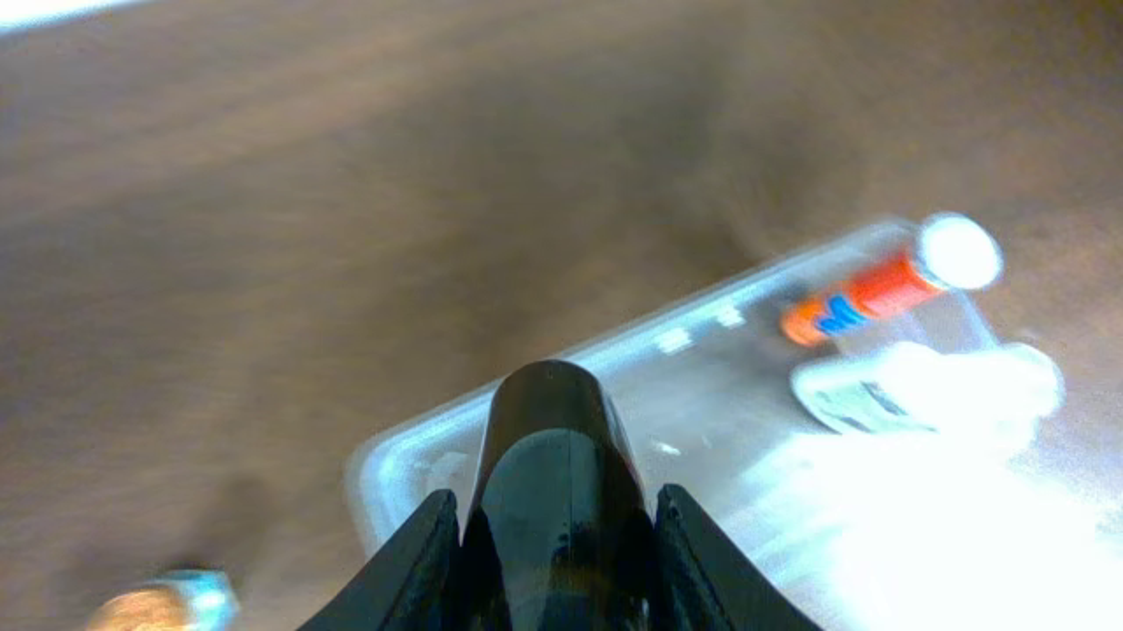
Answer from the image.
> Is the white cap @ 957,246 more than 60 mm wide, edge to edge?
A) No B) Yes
A
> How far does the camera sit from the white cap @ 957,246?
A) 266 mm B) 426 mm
A
